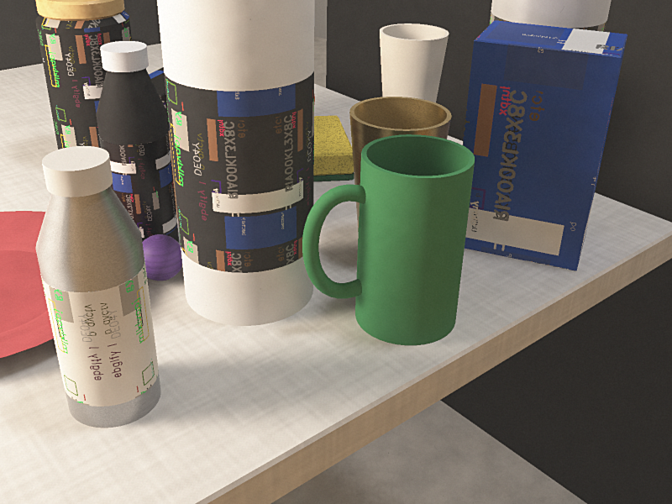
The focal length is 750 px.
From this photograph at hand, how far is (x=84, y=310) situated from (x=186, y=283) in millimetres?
136

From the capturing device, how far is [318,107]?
33.60 inches

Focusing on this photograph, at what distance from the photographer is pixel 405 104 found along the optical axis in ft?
1.792

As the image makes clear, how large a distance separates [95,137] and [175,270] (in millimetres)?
208

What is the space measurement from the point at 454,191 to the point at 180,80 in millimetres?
164

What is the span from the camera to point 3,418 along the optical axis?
1.331ft

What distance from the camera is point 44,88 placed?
0.895m

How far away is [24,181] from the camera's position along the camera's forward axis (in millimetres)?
667

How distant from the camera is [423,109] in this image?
1.777 ft

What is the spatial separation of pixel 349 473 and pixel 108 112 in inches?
33.85

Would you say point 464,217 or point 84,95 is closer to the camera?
point 464,217

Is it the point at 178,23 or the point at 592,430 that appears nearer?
the point at 178,23

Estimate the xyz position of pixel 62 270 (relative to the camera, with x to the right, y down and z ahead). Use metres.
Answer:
(-0.128, 0.009, 0.353)

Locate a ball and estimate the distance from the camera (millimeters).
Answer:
(162, 257), 510 millimeters

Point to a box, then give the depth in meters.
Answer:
[538,137], 0.515 meters

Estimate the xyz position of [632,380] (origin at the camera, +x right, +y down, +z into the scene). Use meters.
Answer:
(0.406, 0.177, 1.033)

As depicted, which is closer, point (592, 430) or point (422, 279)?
point (422, 279)

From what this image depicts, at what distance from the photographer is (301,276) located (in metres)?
0.490

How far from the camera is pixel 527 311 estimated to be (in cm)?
50.5

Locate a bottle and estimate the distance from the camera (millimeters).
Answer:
[97,291], 360 millimeters
